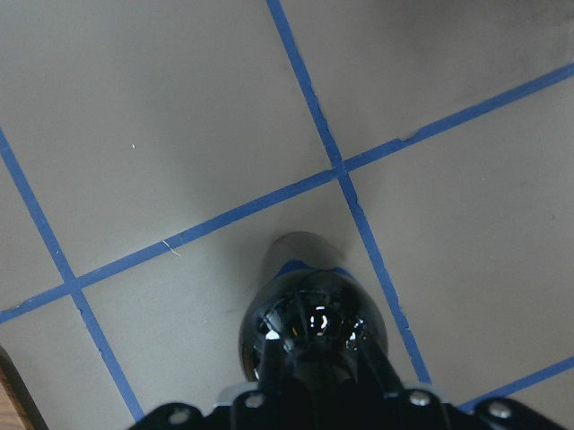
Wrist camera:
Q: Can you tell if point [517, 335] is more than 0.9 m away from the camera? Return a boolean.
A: false
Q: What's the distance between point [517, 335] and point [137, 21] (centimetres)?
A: 40.5
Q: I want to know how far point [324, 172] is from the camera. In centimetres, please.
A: 33.7
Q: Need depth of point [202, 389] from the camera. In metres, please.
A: 0.357
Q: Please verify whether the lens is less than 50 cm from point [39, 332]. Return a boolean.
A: true
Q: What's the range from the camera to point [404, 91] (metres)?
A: 0.332
